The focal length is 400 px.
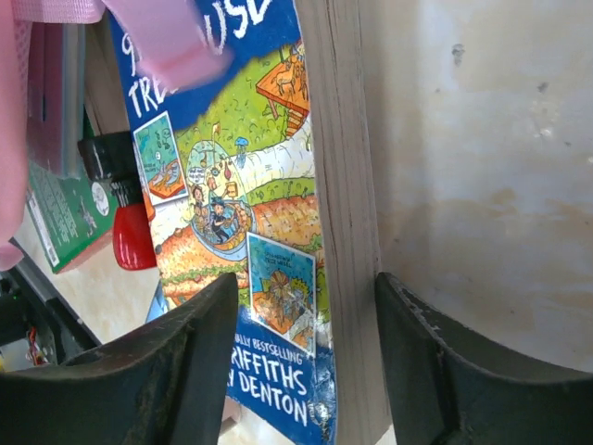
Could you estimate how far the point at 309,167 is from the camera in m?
0.122

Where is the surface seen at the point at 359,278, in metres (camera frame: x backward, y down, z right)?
(-0.134, 0.019, 0.021)

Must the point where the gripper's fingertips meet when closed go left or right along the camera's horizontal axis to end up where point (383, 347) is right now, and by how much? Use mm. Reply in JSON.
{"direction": "right", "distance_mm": 23}

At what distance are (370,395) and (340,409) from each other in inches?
0.55

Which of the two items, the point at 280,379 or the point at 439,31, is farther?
the point at 280,379

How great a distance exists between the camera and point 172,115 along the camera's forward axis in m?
0.164

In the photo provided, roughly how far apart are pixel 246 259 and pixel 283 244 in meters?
0.022

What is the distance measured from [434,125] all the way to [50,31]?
219 millimetres

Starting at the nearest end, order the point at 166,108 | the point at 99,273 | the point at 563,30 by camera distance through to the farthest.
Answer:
1. the point at 563,30
2. the point at 166,108
3. the point at 99,273

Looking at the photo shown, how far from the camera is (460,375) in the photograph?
62 mm

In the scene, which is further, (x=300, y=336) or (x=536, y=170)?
(x=300, y=336)

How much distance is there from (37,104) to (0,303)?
38.7cm

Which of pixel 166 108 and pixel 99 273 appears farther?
pixel 99 273

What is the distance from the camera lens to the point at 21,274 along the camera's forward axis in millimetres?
543

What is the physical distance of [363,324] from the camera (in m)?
0.137

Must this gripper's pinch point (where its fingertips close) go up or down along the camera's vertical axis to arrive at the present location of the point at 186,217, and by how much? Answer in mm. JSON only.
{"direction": "up", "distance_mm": 24}

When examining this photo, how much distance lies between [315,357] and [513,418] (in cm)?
9.2

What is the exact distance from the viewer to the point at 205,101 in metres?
0.149

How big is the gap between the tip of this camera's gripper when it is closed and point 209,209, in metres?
0.049

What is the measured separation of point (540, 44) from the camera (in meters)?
0.099

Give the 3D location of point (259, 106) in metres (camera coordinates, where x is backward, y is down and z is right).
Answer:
(-0.131, -0.038, -0.012)

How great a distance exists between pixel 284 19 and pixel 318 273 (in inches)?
3.02

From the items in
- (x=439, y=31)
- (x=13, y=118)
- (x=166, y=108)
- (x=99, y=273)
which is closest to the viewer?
(x=439, y=31)

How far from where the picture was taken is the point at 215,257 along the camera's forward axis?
6.55 inches

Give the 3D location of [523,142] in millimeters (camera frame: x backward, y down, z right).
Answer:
(-107, -22, 63)

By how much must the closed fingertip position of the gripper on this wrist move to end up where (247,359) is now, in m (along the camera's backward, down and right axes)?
(-0.016, 0.035, -0.024)

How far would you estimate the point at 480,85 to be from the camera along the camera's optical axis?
11.2cm
